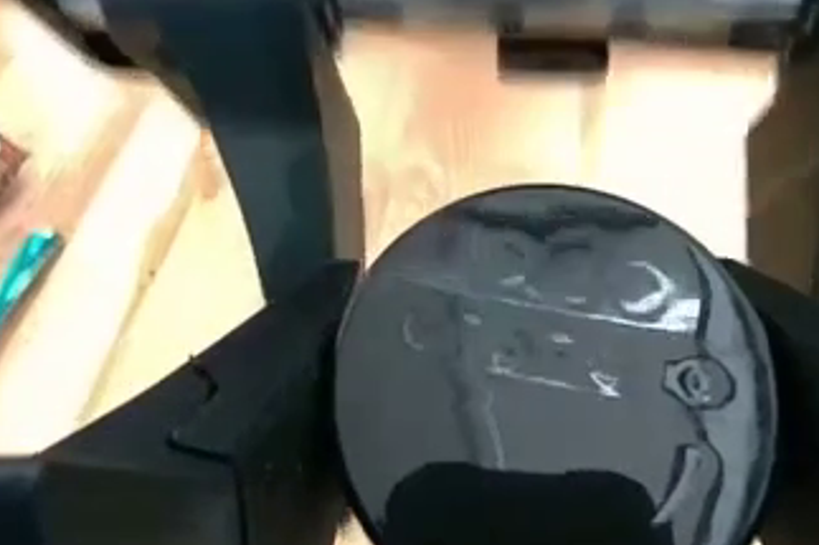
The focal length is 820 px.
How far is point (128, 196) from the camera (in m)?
0.401
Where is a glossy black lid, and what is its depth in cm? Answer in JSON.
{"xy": [556, 396], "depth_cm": 7.6}
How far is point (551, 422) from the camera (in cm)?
7.5
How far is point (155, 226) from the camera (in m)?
0.388
